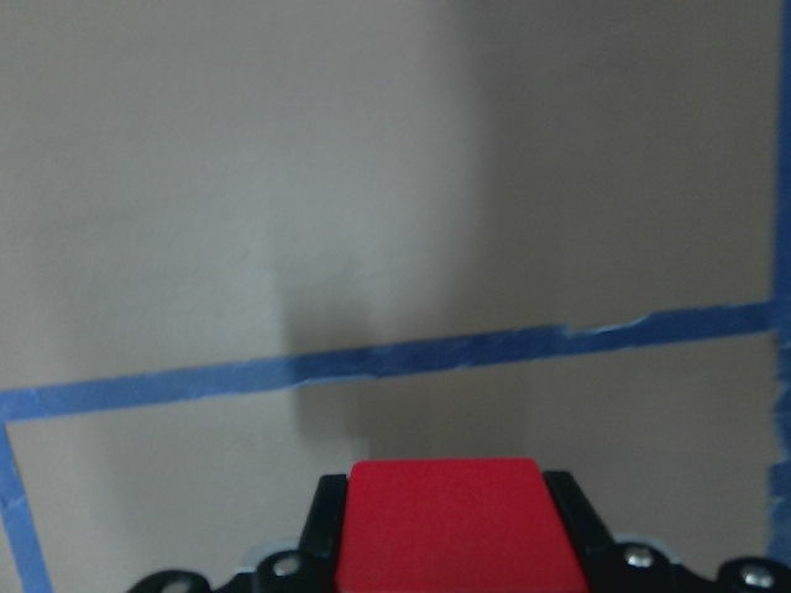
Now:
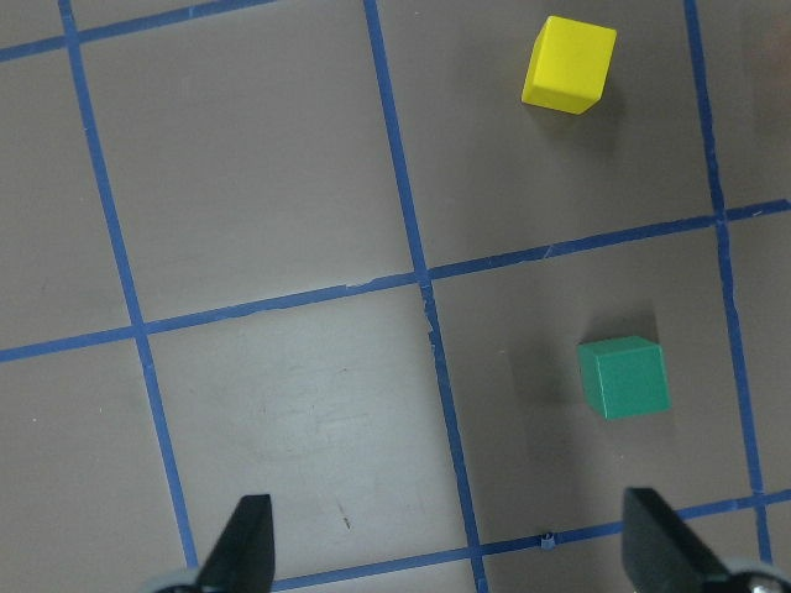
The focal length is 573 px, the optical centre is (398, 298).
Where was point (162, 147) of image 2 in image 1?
out of view
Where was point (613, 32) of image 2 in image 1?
out of view
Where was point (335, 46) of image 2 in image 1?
out of view
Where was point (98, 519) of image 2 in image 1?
out of view
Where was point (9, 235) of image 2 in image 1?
out of view
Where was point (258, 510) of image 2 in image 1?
on the gripper
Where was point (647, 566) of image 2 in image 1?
on the gripper
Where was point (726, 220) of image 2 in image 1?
out of view
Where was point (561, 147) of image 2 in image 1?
out of view
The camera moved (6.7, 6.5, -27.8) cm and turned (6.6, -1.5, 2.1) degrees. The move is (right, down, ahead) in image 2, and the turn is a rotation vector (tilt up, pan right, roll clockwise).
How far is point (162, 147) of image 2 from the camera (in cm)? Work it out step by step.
Same point in image 1: out of view, so can't triangulate
Estimated depth ≈ 46.1 cm
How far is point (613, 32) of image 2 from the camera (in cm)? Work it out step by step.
Same point in image 1: out of view, so can't triangulate
Estimated depth ≈ 39.7 cm
